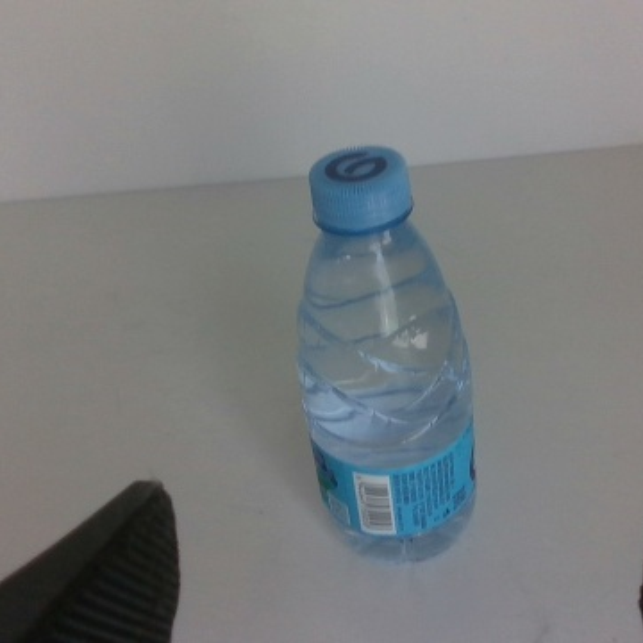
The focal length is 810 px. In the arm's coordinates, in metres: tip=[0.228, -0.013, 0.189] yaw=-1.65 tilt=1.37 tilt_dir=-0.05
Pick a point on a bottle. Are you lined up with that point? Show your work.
Bottle: at (384, 358)
Spot straight below the gripper: below the picture
Error right in the picture: about -0.008 m
Error up in the picture: about 0.135 m
Picture right, in the arm's axes = (cos(yaw), sin(yaw)) = (cos(-1.65), sin(-1.65)) = (-0.079, -0.997)
Picture up, in the arm's axes = (-sin(yaw), cos(yaw)) = (0.997, -0.079)
Move = error right * picture right + error up * picture up = -0.008 * (-0.079, -0.997) + 0.135 * (0.997, -0.079) = (0.135, -0.003) m
Goal = tip + move = (0.228, -0.013) + (0.135, -0.003) = (0.363, -0.016) m
Distance to move = sqrt(0.135^2 + (-0.003)^2) = 0.135 m
Lined up (within 0.02 m)? 0.135 >= 0.02, so no
